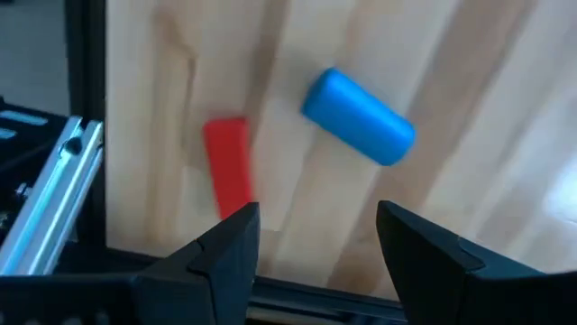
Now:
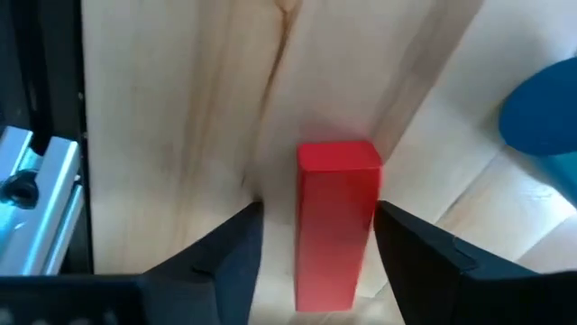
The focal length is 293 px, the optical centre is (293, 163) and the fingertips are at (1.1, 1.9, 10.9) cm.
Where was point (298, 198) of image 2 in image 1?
[208, 154]
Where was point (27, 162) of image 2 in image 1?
[78, 133]
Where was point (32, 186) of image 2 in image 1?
[79, 144]
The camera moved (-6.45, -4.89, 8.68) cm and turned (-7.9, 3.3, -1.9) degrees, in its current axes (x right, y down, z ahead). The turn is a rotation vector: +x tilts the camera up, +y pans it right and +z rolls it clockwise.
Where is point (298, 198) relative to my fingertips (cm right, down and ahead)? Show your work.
In image 1: (208, 154)
Lens distortion: small
Without the rotation = (208, 154) rotated by (7.9, -3.3, 1.9) degrees = (189, 109)
Parallax in x = 189 − 298 = -109 px
Pixels from centre = 189 − 293 = -104 px
Depth = (focal length × move right − pixels from centre × move ahead) / parallax = (293 × (-6.45) − (-104) × 8.68) / (-109) = (-1889.85 − (-902.72)) / (-109) = -987.13 / (-109) = 9.1 cm
Right of the camera = (x − centre x) × depth / focal length = (298 − 293) × 9.1 / 293 = 0.2 cm
Down from the camera = (y − centre y) × depth / focal length = (198 − 163) × 9.1 / 293 = 1.1 cm
Offset = (right, down, depth) − fingertips = (0.2, 1.1, 9.1) − (1.1, 1.9, 10.9) = (-0.9, -0.8, -1.8) cm
If I closed now, would that point be between the fingertips? maybe
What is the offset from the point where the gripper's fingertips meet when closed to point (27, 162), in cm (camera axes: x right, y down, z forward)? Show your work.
In image 1: (78, 133)
Lens distortion: small
Without the rotation = (78, 133) rotated by (7.9, -3.3, 1.9) degrees = (46, 81)
Parallax in y = 81 − 162 = -81 px
Pixels from centre = 81 − 163 = -82 px
Depth = (focal length × move down − pixels from centre × move ahead) / parallax = (293 × (-4.89) − (-82) × 8.68) / (-81) = (-1432.77 − (-711.76)) / (-81) = -721.01 / (-81) = 8.9 cm
Right of the camera ≈ -8.2 cm
Down from the camera ≈ 0.0 cm
Offset = (right, down, depth) − fingertips = (-8.2, 0.0, 8.9) − (1.1, 1.9, 10.9) = (-9.3, -1.9, -2.0) cm
If I closed now, would that point be between the fingertips? no
